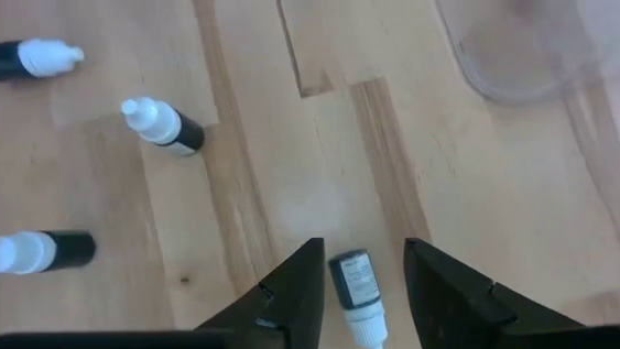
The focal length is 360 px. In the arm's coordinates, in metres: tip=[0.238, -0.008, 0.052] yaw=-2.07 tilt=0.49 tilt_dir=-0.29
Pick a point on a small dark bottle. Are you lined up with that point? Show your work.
Small dark bottle: pixel (356, 283)
Going straight down, the gripper lands at: (374, 251)
Error right in the picture ≈ -0.008 m
Error up in the picture ≈ -0.013 m
Picture right, in the arm's axes = (cos(yaw), sin(yaw)) = (cos(-2.07), sin(-2.07)) = (-0.479, -0.878)
Picture up, in the arm's axes = (-sin(yaw), cos(yaw)) = (0.878, -0.479)
Move = error right × picture right + error up × picture up = -0.008 × (-0.479, -0.878) + (-0.013) × (0.878, -0.479) = (-0.008, 0.013) m
Goal = tip + move = (0.238, -0.008) + (-0.008, 0.013) = (0.230, 0.005) m
Length of the move = √((-0.008)² + 0.013²) = 0.015 m
Lined up (within 0.02 m)? 0.015 < 0.02, so yes
